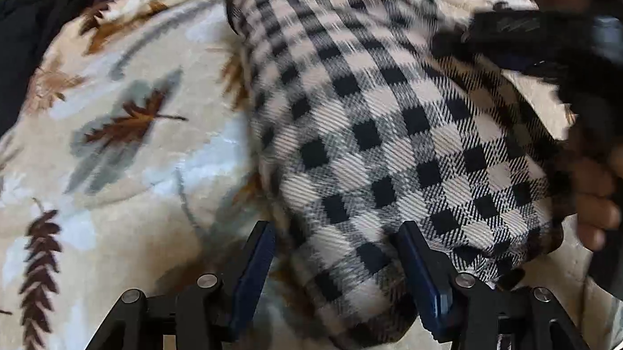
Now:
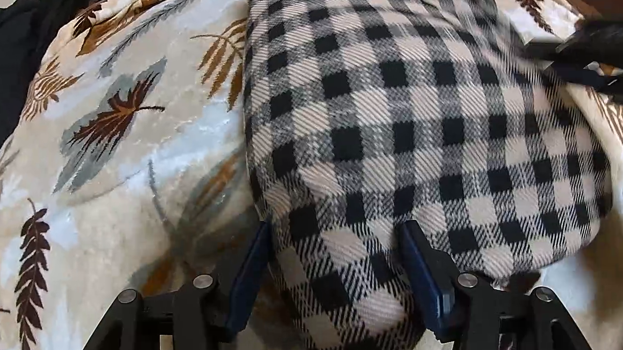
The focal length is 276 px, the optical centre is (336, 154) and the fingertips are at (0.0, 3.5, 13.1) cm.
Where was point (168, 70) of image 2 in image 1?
[185, 81]
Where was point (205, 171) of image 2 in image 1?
[234, 181]
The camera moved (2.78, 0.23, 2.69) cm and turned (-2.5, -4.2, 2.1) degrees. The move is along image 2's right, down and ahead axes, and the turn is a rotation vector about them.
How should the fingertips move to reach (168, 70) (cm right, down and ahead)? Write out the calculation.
In image 1: (185, 81)
Lens distortion: too large to triangulate
Depth ≈ 23.1 cm
Right of the camera ≈ -16.9 cm
Down from the camera ≈ -8.5 cm
From the fingertips = (right, down, depth) - fingertips = (-16.9, -8.5, 23.1) - (0.0, 3.5, 13.1) = (-16.9, -12.0, 10.0) cm
If I closed now, would that point be between the fingertips? no
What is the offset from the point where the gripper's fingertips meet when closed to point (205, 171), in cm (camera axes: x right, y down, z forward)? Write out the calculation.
In image 1: (234, 181)
Lens distortion: too large to triangulate
Depth ≈ 16.6 cm
Right of the camera ≈ -8.6 cm
Down from the camera ≈ 1.1 cm
From the fingertips = (right, down, depth) - fingertips = (-8.6, 1.1, 16.6) - (0.0, 3.5, 13.1) = (-8.6, -2.4, 3.5) cm
If I closed now, would that point be between the fingertips? no
